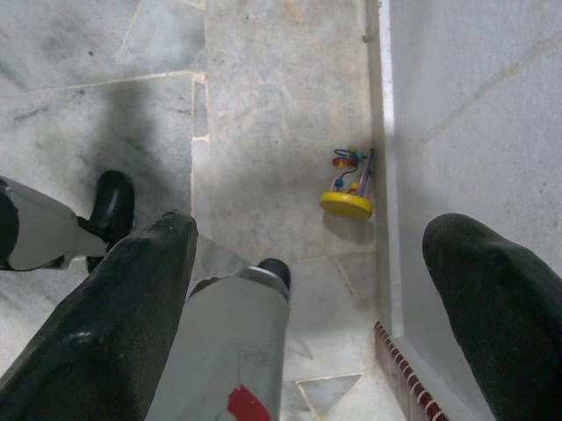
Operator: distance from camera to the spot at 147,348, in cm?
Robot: About 6.8 centimetres.
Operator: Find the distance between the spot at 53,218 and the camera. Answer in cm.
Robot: About 40.2 centimetres.
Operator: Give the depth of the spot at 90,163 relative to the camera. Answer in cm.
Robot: About 65.6 centimetres.
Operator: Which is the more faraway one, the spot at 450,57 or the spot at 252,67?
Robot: The spot at 252,67.
